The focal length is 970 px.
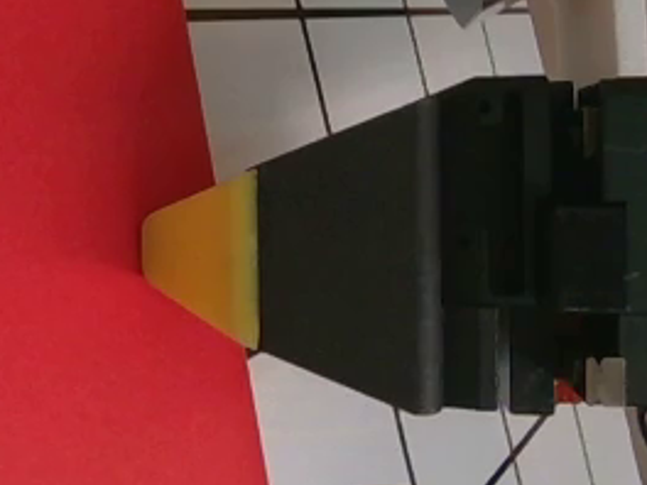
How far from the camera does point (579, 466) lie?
535 mm

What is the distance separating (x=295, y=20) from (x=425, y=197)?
0.173m

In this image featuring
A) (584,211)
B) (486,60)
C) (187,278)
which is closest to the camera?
(584,211)

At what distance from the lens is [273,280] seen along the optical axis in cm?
19.2

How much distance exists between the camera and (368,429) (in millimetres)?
341

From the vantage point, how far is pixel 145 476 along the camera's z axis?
235mm

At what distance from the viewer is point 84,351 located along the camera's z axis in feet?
0.733

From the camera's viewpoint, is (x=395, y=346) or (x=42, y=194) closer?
(x=395, y=346)

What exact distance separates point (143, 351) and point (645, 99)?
0.129 metres

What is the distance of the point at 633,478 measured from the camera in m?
0.619

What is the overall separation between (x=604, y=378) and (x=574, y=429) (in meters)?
0.362

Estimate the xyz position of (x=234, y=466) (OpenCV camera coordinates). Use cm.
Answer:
(-2.5, 6.0, 26.7)

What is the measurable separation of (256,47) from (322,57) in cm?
4.6

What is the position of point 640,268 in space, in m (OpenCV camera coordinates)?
(0.055, 0.004, 0.184)

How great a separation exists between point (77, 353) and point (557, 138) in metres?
0.114

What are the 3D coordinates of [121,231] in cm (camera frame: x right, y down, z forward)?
(-5.1, -0.3, 24.1)

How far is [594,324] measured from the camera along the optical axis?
0.197 metres

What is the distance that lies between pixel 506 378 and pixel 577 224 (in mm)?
38

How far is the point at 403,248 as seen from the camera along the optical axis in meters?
0.187

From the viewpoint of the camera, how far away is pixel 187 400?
25.4 centimetres

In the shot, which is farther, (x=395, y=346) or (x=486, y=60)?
(x=486, y=60)

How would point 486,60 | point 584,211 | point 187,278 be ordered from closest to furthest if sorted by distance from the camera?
point 584,211 → point 187,278 → point 486,60
